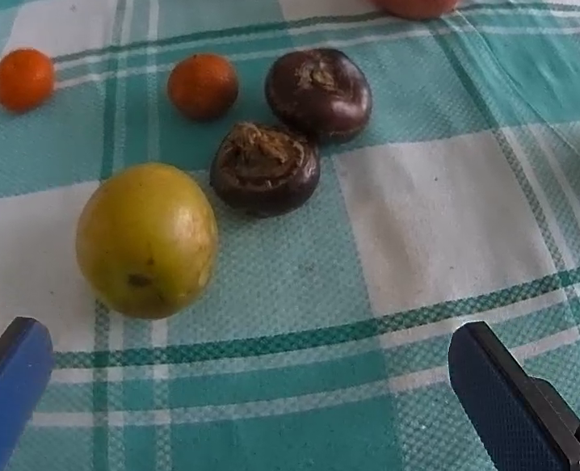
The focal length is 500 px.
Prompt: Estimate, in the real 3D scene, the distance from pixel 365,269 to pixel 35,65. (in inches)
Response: ~7.3 inches

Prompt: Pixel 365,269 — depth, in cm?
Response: ~18.4 centimetres

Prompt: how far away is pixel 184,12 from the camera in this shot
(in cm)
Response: ~26.8 centimetres

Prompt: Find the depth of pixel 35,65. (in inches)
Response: ~8.6 inches

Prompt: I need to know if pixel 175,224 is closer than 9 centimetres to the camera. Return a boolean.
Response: False

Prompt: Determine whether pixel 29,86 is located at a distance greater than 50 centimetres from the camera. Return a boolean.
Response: False

